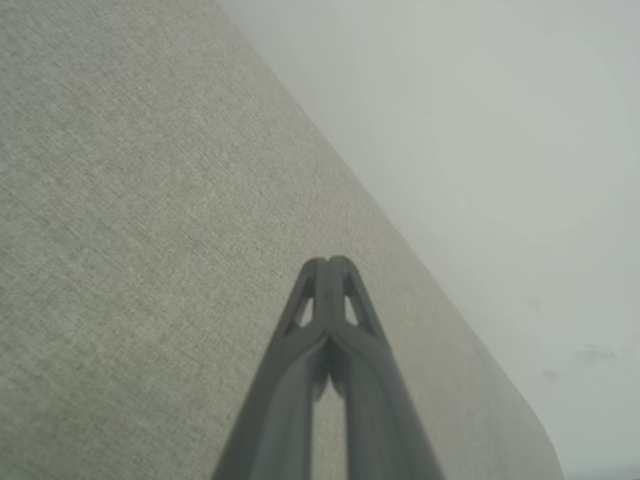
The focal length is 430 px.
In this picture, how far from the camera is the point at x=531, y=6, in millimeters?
496 millimeters
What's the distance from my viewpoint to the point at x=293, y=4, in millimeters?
546 millimeters
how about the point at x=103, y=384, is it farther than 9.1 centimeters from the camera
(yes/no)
Yes
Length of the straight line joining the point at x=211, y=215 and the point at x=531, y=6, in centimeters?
49.2 centimeters
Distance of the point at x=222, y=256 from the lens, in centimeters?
23.2 centimeters
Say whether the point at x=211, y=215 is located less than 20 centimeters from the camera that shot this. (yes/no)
No
